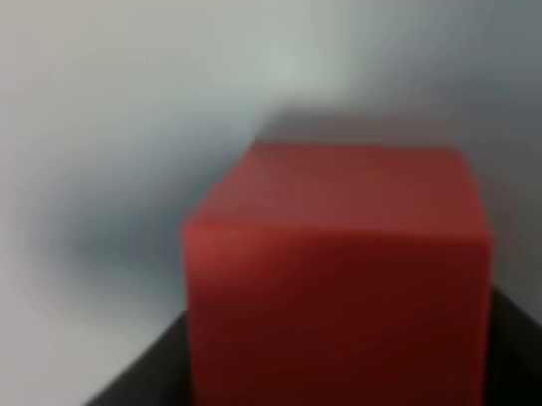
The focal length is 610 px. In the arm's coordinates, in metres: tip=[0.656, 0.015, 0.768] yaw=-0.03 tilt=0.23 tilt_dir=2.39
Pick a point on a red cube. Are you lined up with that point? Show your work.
Red cube: pixel (339, 267)
Spot straight below the gripper: (340, 290)
Error right in the image ≈ 0.004 m
Error up in the image ≈ 0.026 m
Image right, in the arm's axes = (cos(yaw), sin(yaw)) = (cos(-0.03), sin(-0.03)) = (1.000, -0.030)
Image up, in the arm's axes = (-sin(yaw), cos(yaw)) = (0.030, 1.000)
Move = error right · image right + error up · image up = 0.004 · (1.000, -0.030) + 0.026 · (0.030, 1.000) = (0.005, 0.026) m
Goal = tip + move = (0.656, 0.015) + (0.005, 0.026) = (0.661, 0.041) m
Length of the move = √(0.005² + 0.026²) = 0.026 m
Lined up (within 0.02 m)? 0.026 ≥ 0.02, so no
